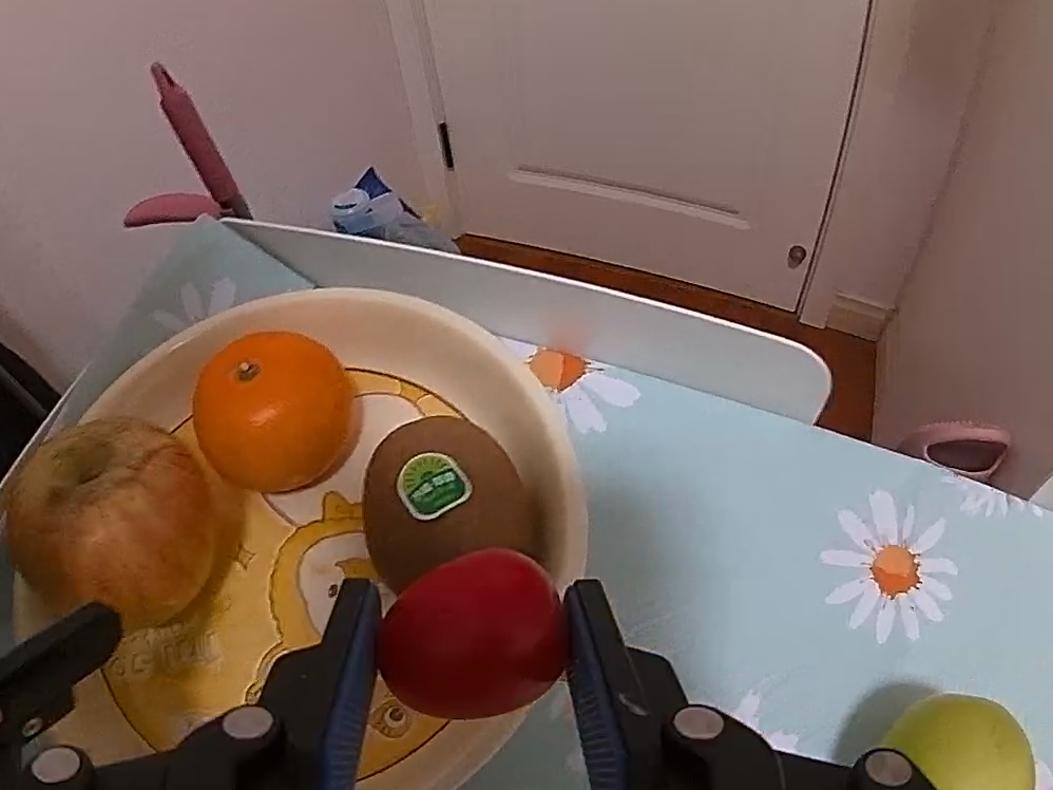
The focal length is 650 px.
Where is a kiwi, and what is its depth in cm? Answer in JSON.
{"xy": [443, 491], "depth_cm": 17.8}
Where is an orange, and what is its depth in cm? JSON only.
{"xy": [273, 400], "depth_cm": 20.2}
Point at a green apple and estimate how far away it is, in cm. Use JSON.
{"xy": [965, 744], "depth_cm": 11.3}
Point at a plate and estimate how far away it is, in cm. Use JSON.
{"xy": [414, 358], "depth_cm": 24.1}
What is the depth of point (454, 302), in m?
0.26
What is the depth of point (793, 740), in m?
0.16
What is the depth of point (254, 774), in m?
0.07
